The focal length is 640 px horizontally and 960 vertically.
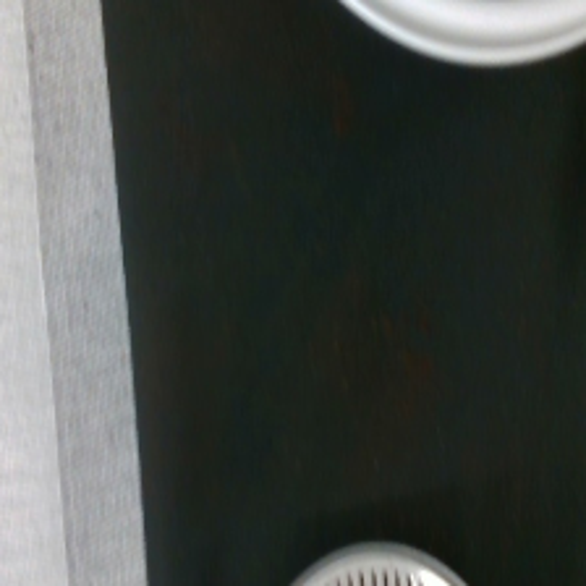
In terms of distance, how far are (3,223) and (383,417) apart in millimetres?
213

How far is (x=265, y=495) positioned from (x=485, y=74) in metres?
0.191

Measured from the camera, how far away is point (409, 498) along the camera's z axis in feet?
1.128

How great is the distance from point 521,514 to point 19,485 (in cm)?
26.5

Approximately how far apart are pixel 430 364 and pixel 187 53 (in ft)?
0.563

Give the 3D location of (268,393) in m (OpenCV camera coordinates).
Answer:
(-0.018, 0.036, 0.343)

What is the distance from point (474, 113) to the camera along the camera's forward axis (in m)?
0.348

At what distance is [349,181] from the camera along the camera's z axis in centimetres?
34.6

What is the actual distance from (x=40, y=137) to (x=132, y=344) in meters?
0.088

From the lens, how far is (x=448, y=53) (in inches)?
13.44

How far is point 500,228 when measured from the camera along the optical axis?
34.8cm

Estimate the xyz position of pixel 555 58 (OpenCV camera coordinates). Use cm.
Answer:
(13.6, -8.4, 35.0)

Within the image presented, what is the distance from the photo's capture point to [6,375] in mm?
342

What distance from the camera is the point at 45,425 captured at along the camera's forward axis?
342 millimetres

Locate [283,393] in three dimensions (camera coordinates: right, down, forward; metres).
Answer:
(-0.010, 0.036, 0.343)

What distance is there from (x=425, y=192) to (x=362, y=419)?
0.291 feet

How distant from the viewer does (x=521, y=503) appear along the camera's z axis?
1.133 feet

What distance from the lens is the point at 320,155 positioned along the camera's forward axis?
13.63 inches
